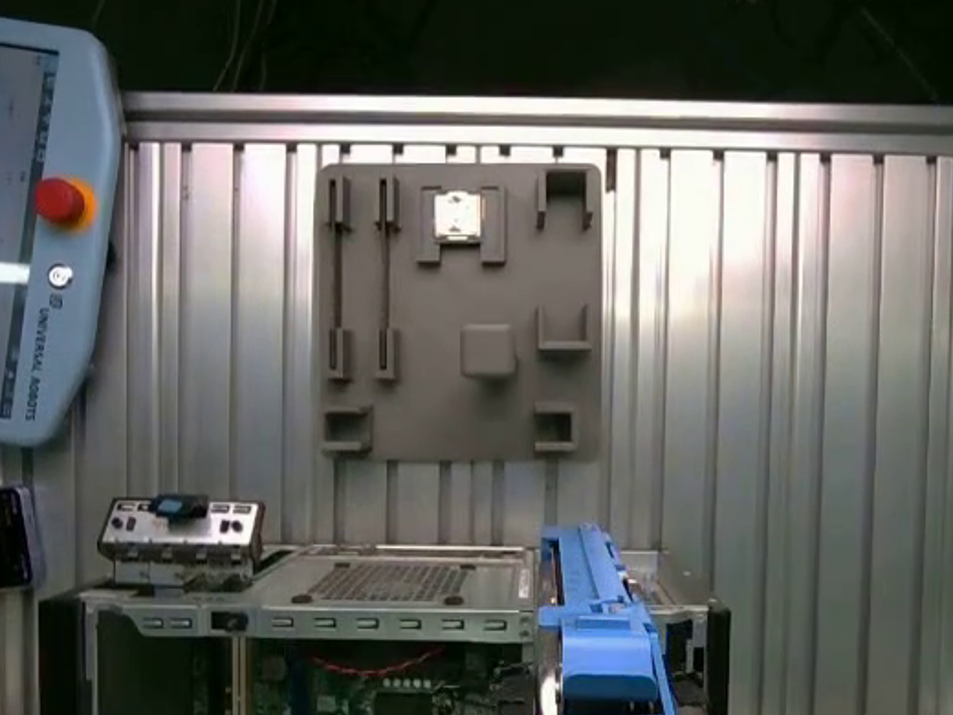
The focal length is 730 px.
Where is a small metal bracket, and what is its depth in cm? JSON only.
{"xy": [459, 215], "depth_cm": 52.0}
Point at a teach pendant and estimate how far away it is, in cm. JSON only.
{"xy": [2, 220], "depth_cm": 50.9}
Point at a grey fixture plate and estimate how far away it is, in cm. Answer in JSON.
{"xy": [462, 310], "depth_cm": 53.3}
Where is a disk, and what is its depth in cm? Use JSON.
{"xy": [592, 622], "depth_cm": 15.7}
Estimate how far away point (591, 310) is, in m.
0.532
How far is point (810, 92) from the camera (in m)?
1.352
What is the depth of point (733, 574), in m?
0.545
